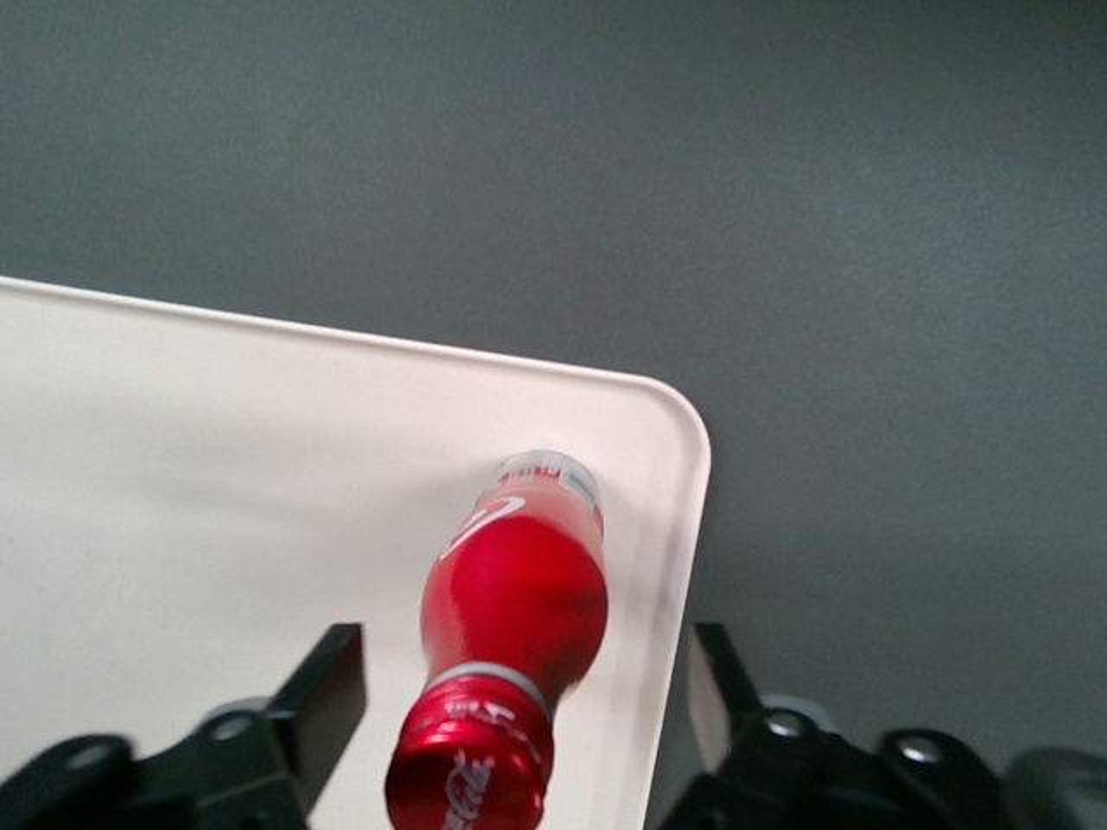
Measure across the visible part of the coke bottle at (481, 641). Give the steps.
Actual size ≈ 4.1 cm
Opposite edges: (421, 629), (591, 664)
Apparent size = √((591 - 421)² + (664 - 629)²) = 174 px
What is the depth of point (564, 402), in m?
0.292
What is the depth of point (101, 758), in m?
0.098
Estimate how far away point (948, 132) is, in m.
0.281
